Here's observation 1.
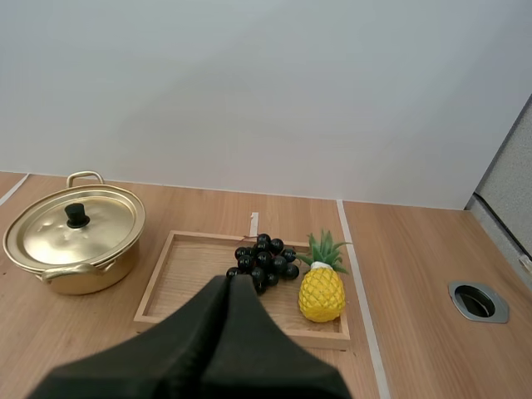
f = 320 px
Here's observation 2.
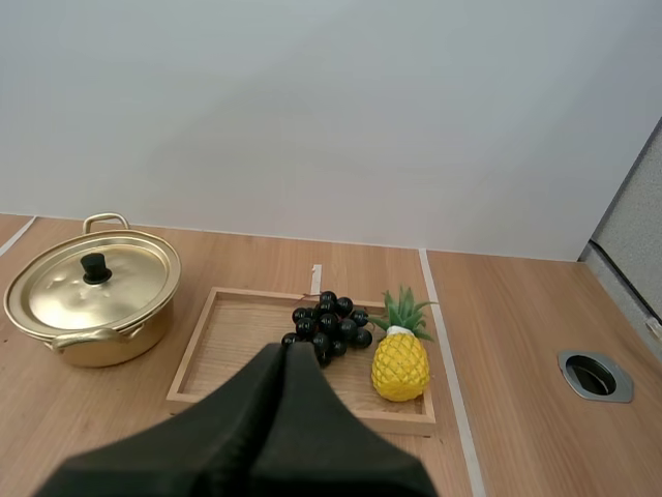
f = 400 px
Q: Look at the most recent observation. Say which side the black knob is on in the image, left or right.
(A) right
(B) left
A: (B)
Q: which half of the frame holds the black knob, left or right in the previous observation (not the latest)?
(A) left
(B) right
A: (A)
